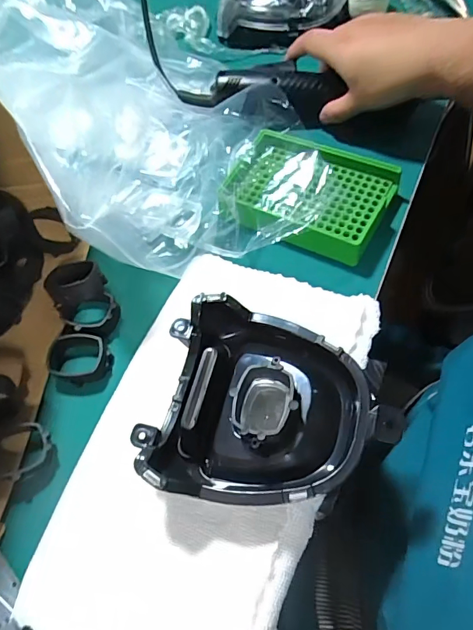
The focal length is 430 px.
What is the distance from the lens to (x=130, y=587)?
25.3cm

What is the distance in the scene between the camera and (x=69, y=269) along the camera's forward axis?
1.247 feet

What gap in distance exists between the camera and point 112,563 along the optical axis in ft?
0.855

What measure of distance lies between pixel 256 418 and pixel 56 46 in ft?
1.190

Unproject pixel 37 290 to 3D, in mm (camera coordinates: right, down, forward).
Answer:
(-179, -19, 386)

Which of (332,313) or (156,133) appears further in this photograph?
(156,133)

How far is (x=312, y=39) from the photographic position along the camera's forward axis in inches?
16.59

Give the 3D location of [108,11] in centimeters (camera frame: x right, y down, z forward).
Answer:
(-12.5, -29.2, 44.8)

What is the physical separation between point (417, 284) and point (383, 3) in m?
0.311

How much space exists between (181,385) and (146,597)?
13.5 centimetres

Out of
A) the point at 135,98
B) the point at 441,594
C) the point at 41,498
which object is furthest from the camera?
the point at 135,98

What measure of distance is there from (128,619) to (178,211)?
1.052 ft

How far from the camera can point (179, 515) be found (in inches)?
10.79

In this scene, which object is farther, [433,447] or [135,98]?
[135,98]

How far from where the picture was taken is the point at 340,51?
1.309 ft

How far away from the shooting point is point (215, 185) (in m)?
0.377

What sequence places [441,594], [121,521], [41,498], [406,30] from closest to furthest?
[441,594]
[121,521]
[41,498]
[406,30]

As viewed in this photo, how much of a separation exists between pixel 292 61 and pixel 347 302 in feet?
0.839

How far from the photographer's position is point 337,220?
0.374m

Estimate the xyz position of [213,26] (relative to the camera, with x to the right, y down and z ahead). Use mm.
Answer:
(-29, -351, 566)

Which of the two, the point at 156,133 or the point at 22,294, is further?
the point at 156,133

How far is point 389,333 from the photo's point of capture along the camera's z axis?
51.8 cm

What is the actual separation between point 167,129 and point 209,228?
0.413 feet
